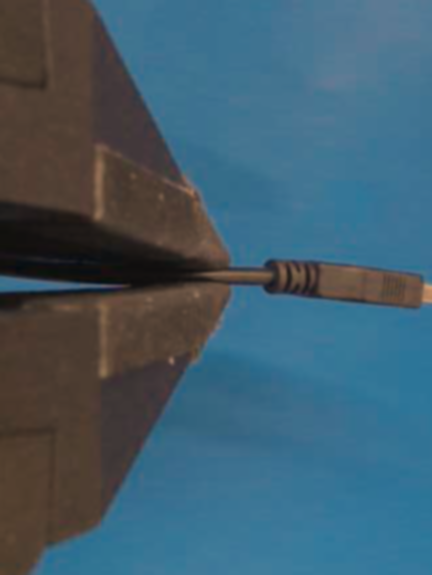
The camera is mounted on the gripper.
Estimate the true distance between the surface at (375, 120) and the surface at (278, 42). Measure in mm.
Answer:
37 mm
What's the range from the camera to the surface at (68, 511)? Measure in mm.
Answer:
78 mm
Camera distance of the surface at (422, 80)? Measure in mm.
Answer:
256 mm
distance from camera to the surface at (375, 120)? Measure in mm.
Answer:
250 mm
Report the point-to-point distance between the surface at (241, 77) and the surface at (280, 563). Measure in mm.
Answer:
134 mm
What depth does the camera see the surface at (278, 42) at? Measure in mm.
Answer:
236 mm
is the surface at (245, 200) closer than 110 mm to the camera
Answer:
no
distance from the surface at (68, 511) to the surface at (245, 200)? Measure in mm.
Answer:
161 mm
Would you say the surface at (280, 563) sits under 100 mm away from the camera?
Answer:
no
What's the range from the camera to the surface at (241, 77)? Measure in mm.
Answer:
232 mm
